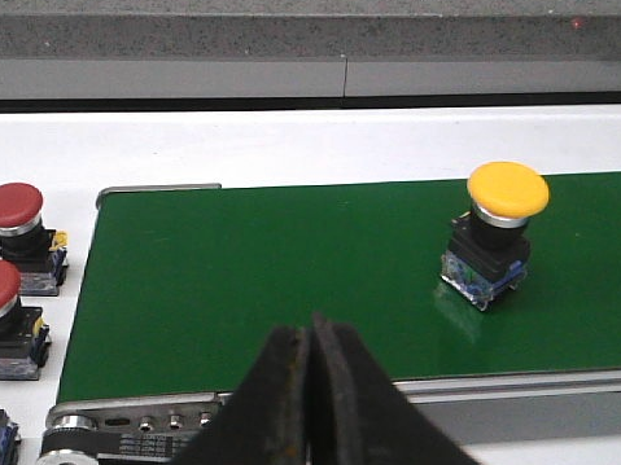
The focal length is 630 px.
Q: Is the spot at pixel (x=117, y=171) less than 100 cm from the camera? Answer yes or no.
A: yes
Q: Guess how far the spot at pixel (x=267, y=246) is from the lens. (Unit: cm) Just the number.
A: 38.0
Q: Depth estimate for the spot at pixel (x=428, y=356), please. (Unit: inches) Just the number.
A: 12.9
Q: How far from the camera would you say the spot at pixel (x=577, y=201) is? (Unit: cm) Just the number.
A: 41.3
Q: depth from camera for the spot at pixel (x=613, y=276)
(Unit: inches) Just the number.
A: 14.5
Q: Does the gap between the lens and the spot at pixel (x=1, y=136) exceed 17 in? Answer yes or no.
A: yes
